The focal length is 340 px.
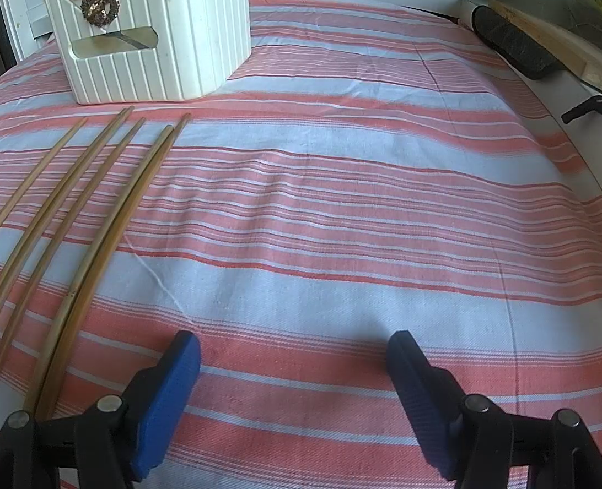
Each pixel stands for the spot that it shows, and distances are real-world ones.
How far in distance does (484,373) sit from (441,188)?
0.339 feet

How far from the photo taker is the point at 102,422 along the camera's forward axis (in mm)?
62

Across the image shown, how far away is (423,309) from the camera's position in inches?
5.11

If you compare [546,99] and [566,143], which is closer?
[566,143]

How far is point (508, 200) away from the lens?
0.558 ft

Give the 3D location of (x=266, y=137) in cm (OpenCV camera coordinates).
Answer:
(-2.1, -6.6, 20.2)

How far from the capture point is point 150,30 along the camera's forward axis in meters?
0.191

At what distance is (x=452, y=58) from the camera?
0.306m

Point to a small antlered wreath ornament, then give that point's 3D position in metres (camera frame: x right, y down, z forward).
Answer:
(100,3), at (-0.148, -0.180, 0.170)

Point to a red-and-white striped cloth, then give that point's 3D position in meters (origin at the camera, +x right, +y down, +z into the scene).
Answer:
[353,206], at (0.026, -0.019, 0.166)

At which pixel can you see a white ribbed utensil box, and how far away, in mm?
(182, 41), 200 mm

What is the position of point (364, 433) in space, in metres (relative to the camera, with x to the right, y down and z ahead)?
(0.022, 0.064, 0.101)

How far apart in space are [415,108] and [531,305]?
0.164 meters

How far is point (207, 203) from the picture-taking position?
0.548 ft

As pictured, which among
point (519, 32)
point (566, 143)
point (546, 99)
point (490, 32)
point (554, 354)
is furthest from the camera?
point (490, 32)

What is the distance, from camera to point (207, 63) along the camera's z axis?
0.743 ft

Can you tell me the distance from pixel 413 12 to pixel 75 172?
0.577 metres

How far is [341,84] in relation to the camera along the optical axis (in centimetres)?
25.0

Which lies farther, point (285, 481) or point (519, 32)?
point (519, 32)

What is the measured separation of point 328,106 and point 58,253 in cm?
19.8
